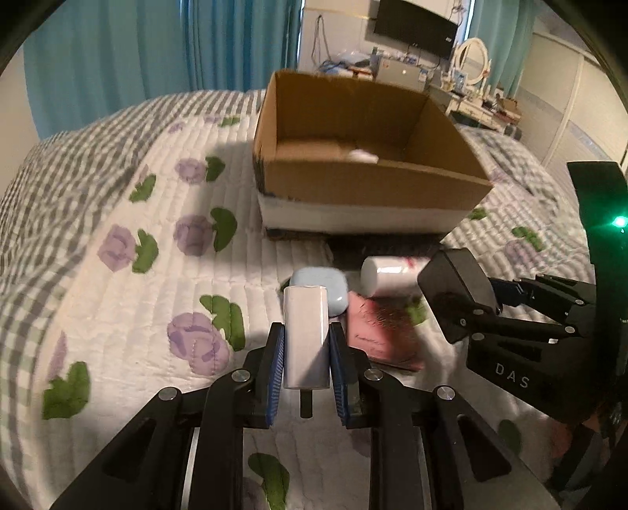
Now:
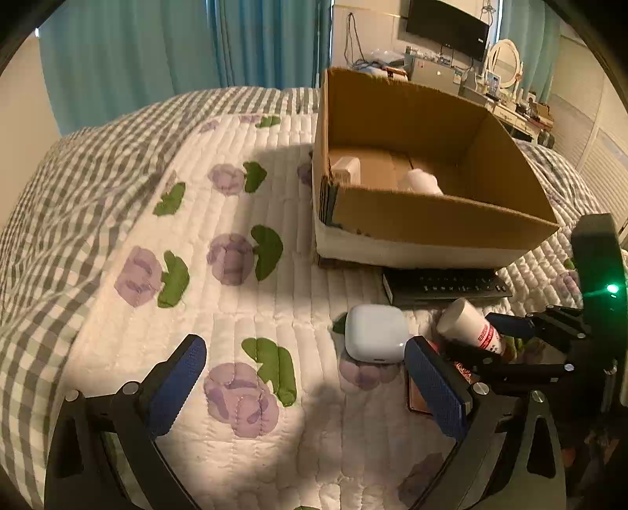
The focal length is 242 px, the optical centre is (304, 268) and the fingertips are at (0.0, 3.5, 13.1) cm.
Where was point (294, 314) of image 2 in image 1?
[246, 278]
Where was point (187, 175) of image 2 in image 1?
[157, 168]
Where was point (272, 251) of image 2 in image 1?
[228, 227]
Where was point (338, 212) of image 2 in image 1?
[268, 182]
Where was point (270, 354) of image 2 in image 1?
[223, 308]
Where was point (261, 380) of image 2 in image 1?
[215, 328]
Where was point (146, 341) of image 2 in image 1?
[121, 299]
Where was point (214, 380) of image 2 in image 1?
[175, 325]
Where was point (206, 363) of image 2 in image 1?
[170, 315]
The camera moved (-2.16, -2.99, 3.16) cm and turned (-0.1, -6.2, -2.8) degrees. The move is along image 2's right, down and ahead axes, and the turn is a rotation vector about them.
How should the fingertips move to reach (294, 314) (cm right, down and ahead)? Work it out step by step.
Match in image 1: (246, 278)
Lens distortion: small
Without the rotation = (246, 278) rotated by (0.1, 6.2, 2.8) degrees = (273, 275)
Shift in y = 275 - 314 = -39 px
Pixels from centre = 275 - 268 = 7 px
Depth = (focal length * move down - pixels from centre * move ahead) / shift = (242 * (-2.99) - 7 * 3.16) / (-39) = (-723.58 - 22.12) / (-39) = -745.7 / (-39) = 19.1 cm
Right of the camera = (x - centre x) * depth / focal length = (294 - 304) * 19.1 / 242 = -0.8 cm
Down from the camera = (y - centre y) * depth / focal length = (314 - 268) * 19.1 / 242 = 3.6 cm
Offset = (right, down, depth) - fingertips = (-0.8, 3.6, 19.1) - (0.0, 3.5, 13.1) = (-0.8, 0.1, 6.0) cm
Between the fingers? no
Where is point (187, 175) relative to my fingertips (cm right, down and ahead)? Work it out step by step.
Match in image 1: (157, 168)
Lens distortion: too large to triangulate
Depth ~ 22.1 cm
Right of the camera ~ -12.5 cm
Down from the camera ~ -9.9 cm
Offset = (right, down, depth) - fingertips = (-12.5, -9.9, 22.1) - (0.0, 3.5, 13.1) = (-12.5, -13.4, 9.0) cm
Between the fingers? no
